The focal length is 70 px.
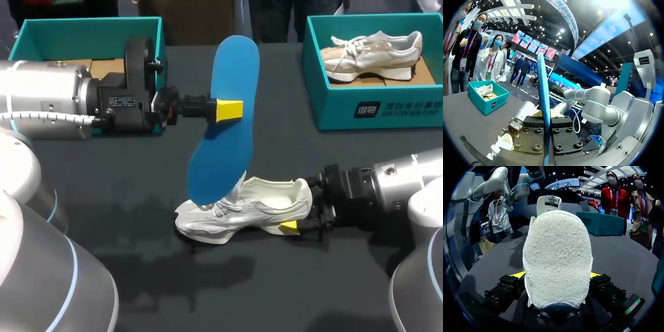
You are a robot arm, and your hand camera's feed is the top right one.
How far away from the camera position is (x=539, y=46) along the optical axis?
5968 millimetres

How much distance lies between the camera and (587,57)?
5531 mm

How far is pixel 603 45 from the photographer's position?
3362mm

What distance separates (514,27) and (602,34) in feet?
23.768

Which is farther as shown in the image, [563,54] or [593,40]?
[593,40]

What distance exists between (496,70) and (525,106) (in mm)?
932

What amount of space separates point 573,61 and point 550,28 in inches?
152.62

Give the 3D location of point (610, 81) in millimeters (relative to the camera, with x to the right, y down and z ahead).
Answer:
(5999, -103, 5510)

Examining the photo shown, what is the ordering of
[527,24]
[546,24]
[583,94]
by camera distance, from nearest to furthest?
[583,94] < [546,24] < [527,24]

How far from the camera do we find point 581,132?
1995 millimetres

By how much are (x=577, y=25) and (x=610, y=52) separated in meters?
2.790

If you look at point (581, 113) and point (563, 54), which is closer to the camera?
point (581, 113)

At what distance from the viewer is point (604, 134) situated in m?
0.315

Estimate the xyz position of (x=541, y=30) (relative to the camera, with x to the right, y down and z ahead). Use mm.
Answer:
(-777, -4260, 4841)

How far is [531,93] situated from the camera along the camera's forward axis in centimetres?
415.8

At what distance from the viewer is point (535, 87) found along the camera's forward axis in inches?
222.50

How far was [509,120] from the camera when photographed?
1.608ft

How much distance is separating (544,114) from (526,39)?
7.323 metres

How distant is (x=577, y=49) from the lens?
4.966 m

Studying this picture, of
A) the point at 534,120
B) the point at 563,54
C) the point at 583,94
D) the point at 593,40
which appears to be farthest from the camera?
the point at 593,40

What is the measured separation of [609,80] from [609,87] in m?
0.895

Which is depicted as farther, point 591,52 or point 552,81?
point 591,52

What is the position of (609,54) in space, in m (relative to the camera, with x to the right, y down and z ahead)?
(4.047, -1.994, 3.589)
